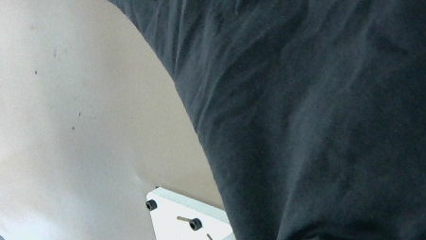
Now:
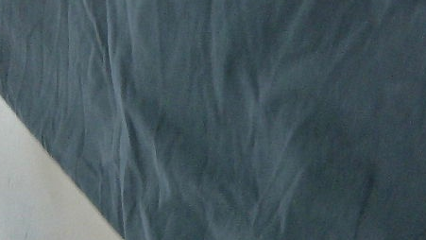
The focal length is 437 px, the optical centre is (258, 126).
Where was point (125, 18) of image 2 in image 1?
out of view
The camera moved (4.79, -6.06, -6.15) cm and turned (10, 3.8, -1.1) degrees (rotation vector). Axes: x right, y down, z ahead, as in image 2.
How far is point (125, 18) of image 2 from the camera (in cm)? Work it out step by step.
Match in image 1: out of view, so can't triangulate
Estimated depth ≈ 31.1 cm
